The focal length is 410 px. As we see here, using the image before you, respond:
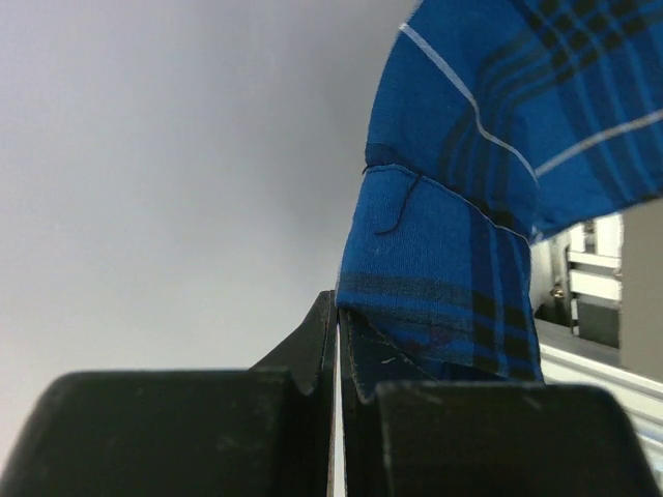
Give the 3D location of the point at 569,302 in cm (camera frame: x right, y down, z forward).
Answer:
(19.3, 4.5, 33.3)

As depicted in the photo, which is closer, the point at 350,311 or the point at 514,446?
the point at 514,446

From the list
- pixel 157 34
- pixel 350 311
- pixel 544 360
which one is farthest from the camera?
pixel 544 360

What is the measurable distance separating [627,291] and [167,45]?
0.309 m

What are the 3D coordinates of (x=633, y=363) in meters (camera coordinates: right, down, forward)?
(0.221, 0.086, 0.298)

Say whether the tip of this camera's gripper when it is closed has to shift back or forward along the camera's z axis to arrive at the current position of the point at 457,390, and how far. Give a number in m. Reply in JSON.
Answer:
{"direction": "back", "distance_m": 0.116}

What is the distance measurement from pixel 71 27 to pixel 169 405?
16.3 cm

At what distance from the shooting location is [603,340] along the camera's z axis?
0.323m

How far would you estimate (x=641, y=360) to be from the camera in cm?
29.3

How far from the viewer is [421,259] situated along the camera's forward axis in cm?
14.3

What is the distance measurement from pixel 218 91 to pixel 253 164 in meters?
0.034

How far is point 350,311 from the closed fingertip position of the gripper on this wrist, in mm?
28

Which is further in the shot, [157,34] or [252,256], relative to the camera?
[252,256]

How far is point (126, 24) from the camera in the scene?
15.0 centimetres

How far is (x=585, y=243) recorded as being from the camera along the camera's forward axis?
0.292 m

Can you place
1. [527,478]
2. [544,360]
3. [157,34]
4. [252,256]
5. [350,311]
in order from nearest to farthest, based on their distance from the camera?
[527,478] < [350,311] < [157,34] < [252,256] < [544,360]

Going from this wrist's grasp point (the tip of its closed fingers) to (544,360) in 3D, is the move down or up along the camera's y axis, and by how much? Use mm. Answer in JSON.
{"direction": "down", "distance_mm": 81}

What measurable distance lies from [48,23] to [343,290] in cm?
13.6

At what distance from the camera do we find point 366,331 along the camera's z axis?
10.3 cm

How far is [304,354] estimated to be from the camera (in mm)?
88

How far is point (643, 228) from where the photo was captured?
24.1cm

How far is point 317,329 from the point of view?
0.103m

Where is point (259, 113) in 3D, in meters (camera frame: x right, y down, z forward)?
(-0.036, -0.063, 0.186)

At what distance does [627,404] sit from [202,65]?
38.3 cm

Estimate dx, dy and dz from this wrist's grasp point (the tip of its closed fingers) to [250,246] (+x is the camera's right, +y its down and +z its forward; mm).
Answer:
(-43, -20, 47)

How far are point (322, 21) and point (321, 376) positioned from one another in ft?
0.594

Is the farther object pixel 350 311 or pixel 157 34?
pixel 157 34
